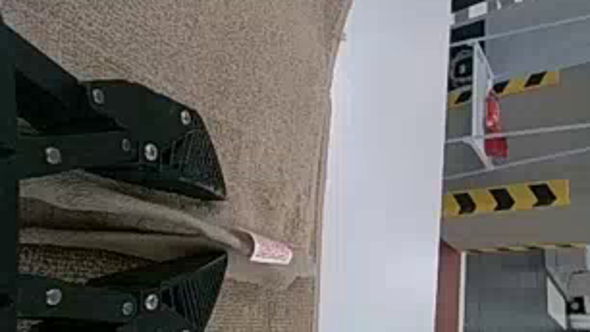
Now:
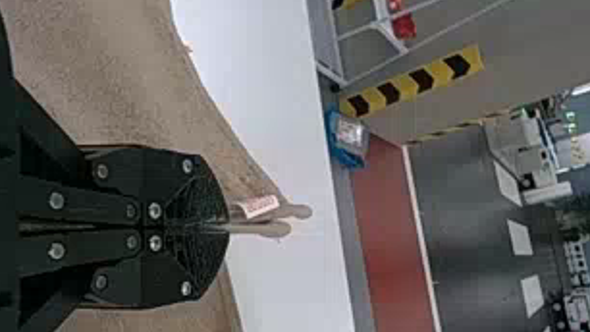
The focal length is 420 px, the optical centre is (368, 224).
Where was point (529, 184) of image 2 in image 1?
[578, 307]
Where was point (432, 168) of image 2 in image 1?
[486, 277]
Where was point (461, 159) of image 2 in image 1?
[516, 270]
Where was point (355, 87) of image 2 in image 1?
hidden
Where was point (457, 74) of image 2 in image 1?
[541, 203]
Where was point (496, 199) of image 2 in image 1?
[542, 318]
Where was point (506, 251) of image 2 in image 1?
out of view
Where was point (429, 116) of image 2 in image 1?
[498, 233]
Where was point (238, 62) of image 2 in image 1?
[369, 268]
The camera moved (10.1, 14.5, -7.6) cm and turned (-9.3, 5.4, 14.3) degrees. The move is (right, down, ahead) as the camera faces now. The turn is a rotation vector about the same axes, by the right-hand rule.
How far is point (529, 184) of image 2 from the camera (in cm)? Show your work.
Match in image 1: (578, 307)
Lens distortion: small
With the camera's turn undone = (578, 307) rotated by (9.3, -5.4, -14.3) degrees = (534, 190)
Disparity in y = 190 − 184 = 6 px, too small to triangulate
Estimated depth ≈ 850.0 cm
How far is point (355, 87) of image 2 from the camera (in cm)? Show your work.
Match in image 1: hidden, so can't triangulate
Estimated depth ≈ 225.4 cm
